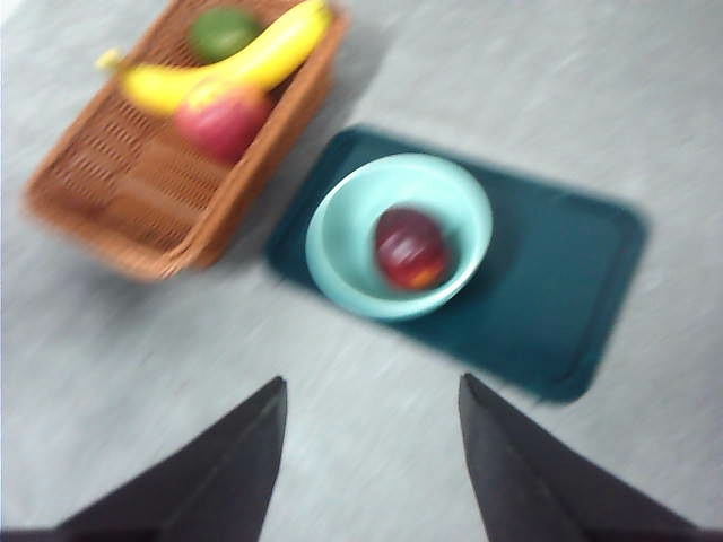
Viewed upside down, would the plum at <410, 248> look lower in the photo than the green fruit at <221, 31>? no
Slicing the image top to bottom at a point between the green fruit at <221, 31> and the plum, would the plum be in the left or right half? right
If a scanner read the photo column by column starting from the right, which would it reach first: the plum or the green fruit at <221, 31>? the plum
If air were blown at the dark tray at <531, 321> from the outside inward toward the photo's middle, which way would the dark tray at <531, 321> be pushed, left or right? left
